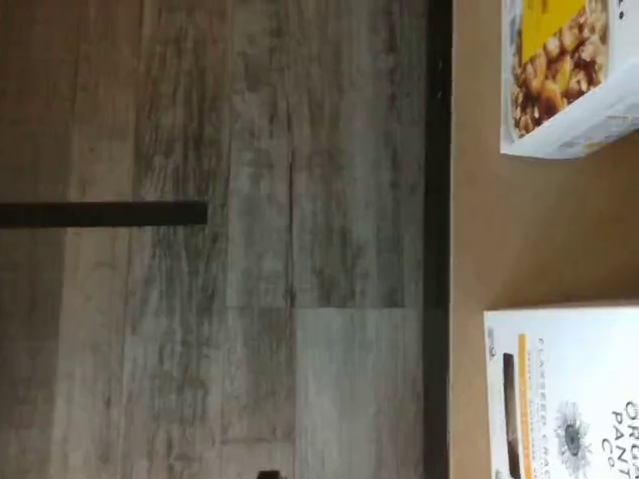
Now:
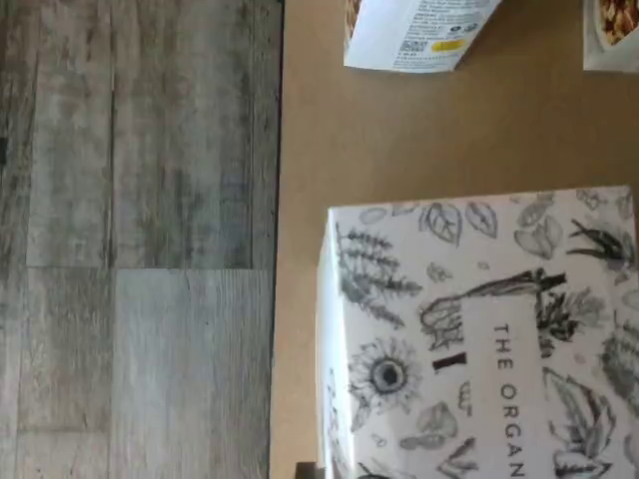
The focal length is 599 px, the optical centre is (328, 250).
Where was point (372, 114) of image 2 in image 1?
[523, 191]
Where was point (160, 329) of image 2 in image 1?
[332, 358]
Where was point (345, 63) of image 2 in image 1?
[502, 151]
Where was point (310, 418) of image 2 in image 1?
[482, 431]
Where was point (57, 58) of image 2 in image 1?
[246, 137]
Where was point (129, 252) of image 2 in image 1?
[305, 295]
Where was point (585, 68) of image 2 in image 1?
out of view
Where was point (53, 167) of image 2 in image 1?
[245, 225]
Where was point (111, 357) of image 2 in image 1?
[294, 380]
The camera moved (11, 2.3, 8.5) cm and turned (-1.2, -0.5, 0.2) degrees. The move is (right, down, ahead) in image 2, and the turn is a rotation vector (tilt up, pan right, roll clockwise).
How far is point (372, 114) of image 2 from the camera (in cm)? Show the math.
Same point in image 1: (523, 191)
Lens distortion: small
Corrected for the turn = (523, 191) rotated by (1.2, 0.5, -0.2) degrees = (529, 177)
Disparity in x = 529 - 372 = 157 px
Pixels from centre = 529 - 328 = 201 px
Depth = (focal length * move right - pixels from centre * move ahead) / disparity = (599 * 11 - 201 * 8.5) / 157 = (6589 - 1708.5) / 157 = 4880.5 / 157 = 31.1 cm
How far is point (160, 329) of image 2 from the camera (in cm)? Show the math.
Same point in image 1: (332, 358)
Lens distortion: small
Corrected for the turn = (332, 358) rotated by (1.2, 0.5, -0.2) degrees = (338, 345)
Disparity in x = 338 - 160 = 178 px
Pixels from centre = 338 - 328 = 10 px
Depth = (focal length * move right - pixels from centre * move ahead) / disparity = (599 * 11 - 10 * 8.5) / 178 = (6589 - 85) / 178 = 6504 / 178 = 36.5 cm
